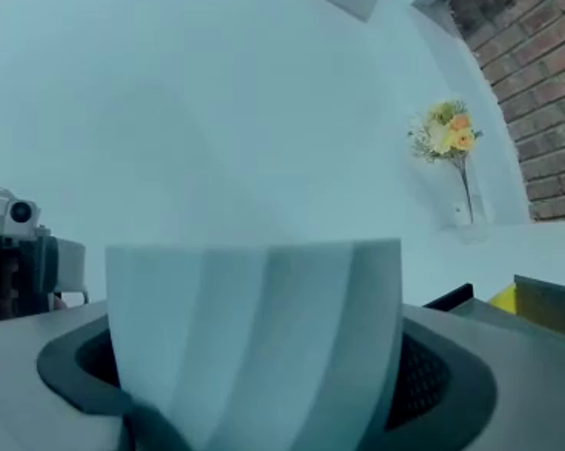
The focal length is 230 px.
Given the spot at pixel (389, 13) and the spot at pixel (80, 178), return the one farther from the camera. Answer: Farther: the spot at pixel (389, 13)
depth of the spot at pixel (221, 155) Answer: Roughly 18.5 in.
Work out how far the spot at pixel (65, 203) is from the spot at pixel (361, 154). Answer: Looks like 28.0 in.
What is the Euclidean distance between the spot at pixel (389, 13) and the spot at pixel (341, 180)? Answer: Straight line: 20.4 in.
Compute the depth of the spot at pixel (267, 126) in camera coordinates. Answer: 19.3 in, roughly.
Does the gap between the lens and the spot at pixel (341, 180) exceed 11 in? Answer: yes
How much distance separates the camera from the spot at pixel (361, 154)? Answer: Approximately 21.5 in.
